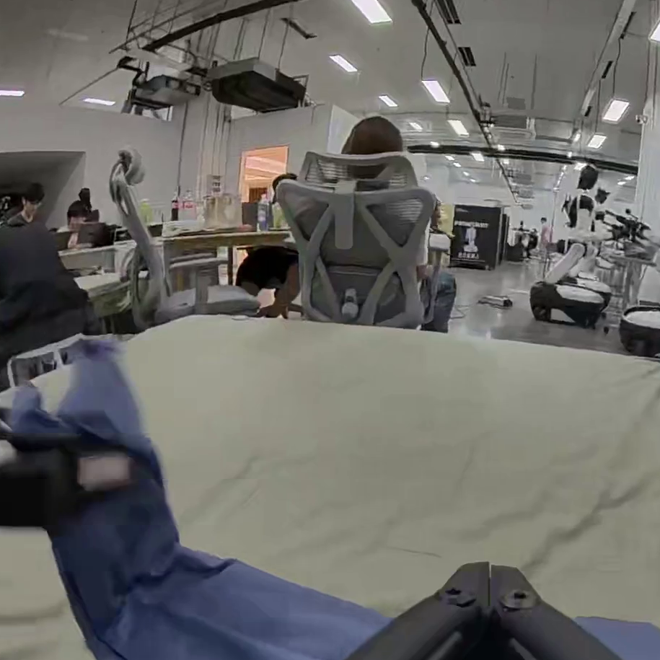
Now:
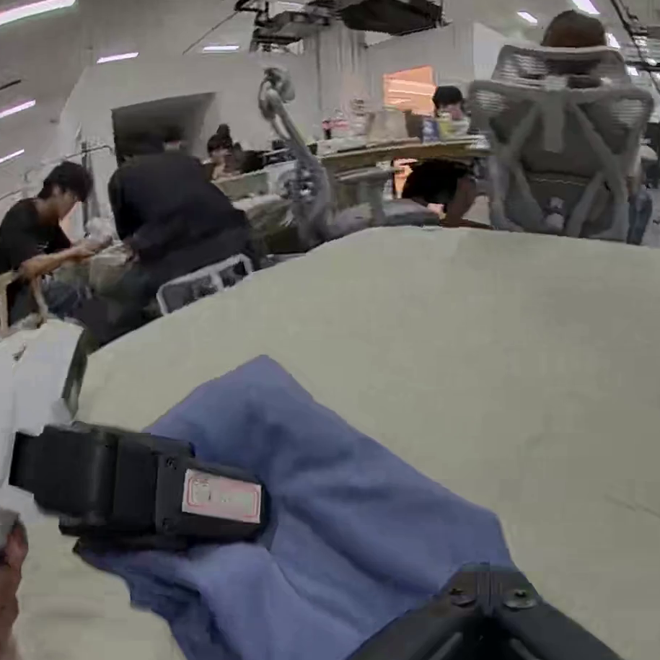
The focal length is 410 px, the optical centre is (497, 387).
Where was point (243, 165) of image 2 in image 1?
[95, 239]
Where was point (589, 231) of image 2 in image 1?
[380, 318]
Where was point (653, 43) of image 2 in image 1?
[500, 130]
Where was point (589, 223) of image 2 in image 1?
[381, 310]
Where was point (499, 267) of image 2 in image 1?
[275, 354]
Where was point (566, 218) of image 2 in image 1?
[359, 307]
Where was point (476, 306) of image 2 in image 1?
[240, 387]
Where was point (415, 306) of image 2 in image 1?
[196, 387]
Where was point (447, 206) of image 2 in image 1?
[278, 291]
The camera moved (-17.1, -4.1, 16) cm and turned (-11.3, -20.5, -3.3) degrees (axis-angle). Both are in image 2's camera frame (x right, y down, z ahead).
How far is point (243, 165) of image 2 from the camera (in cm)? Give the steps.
In image 1: (95, 239)
Lens distortion: too large to triangulate
Depth by eye ~ 229.3 cm
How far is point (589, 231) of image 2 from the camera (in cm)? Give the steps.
In image 1: (380, 318)
Lens distortion: too large to triangulate
Depth by eye ~ 126.5 cm
